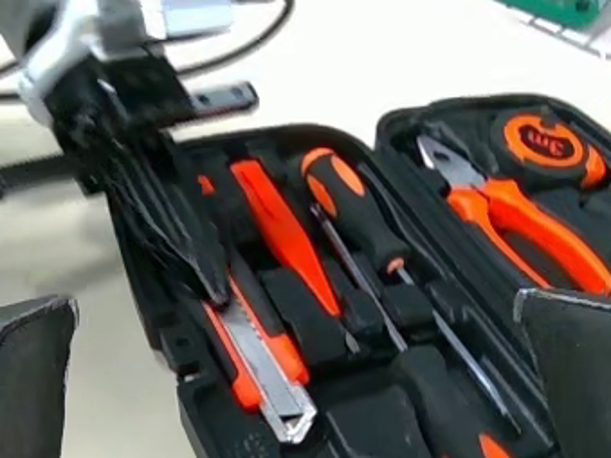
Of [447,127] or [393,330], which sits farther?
[447,127]

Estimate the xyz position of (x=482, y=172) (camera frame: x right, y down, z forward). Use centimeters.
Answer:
(9.2, -2.9, 38.6)

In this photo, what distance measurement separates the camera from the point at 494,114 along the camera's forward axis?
430mm

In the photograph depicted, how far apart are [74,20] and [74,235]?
102 millimetres

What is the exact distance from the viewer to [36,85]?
0.914ft

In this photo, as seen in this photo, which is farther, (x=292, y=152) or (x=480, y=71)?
(x=480, y=71)

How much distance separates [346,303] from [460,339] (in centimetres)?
5.0

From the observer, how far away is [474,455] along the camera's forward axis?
0.837 feet

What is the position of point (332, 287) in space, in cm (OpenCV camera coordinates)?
(1.1, 2.6, 31.1)

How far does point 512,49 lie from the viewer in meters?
0.570

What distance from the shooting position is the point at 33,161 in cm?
28.1

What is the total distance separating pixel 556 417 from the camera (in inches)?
3.73

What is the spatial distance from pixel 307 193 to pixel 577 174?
0.476 ft

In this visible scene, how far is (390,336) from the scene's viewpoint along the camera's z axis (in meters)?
0.297

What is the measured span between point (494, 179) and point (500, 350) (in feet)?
0.385

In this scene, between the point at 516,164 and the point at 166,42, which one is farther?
the point at 516,164

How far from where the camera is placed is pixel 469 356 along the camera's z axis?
0.290m

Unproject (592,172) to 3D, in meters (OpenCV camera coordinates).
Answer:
(0.152, -0.029, 0.394)

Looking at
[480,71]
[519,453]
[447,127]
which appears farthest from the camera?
[480,71]

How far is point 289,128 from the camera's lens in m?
0.379

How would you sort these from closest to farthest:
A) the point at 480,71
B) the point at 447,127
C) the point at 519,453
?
the point at 519,453 → the point at 447,127 → the point at 480,71

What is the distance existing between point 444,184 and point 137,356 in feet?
0.582

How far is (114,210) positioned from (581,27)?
45.4cm
